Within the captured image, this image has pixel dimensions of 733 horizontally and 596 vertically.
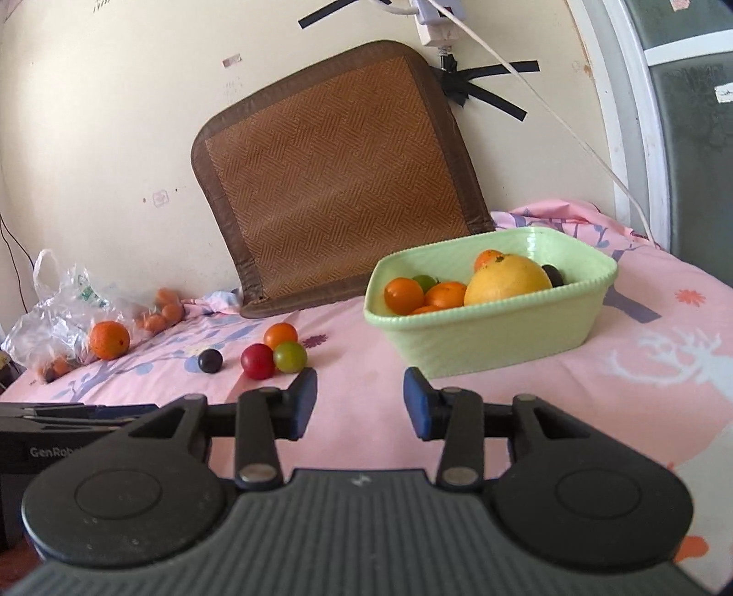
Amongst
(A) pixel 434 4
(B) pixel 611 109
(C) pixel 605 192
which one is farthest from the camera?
(C) pixel 605 192

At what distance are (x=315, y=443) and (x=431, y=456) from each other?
2.70 inches

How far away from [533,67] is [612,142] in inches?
6.75

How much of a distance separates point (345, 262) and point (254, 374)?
260 mm

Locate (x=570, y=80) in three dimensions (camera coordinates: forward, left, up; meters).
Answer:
(0.377, -0.330, 0.331)

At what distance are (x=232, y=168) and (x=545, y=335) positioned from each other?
0.464m

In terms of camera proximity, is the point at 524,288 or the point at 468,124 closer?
the point at 524,288

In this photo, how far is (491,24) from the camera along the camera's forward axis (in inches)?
14.25

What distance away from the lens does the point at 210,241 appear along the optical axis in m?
0.528

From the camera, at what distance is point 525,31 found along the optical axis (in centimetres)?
35.7

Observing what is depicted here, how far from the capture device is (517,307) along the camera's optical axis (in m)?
0.169

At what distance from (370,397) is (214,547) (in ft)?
0.596

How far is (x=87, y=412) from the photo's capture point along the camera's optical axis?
0.544ft

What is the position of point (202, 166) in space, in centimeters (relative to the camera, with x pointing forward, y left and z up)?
(46.9, 24.1, 19.8)

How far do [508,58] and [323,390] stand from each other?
505 mm

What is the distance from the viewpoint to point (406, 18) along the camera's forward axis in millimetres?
373

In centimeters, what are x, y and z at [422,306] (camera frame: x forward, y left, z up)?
(25.7, -4.9, -0.9)

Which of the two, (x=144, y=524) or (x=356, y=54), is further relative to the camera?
(x=356, y=54)

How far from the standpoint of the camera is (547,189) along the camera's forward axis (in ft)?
1.451

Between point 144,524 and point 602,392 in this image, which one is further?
point 602,392

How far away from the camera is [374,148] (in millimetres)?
434

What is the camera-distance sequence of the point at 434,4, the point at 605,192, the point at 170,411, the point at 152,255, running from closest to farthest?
the point at 170,411
the point at 434,4
the point at 605,192
the point at 152,255

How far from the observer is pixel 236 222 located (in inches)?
19.72
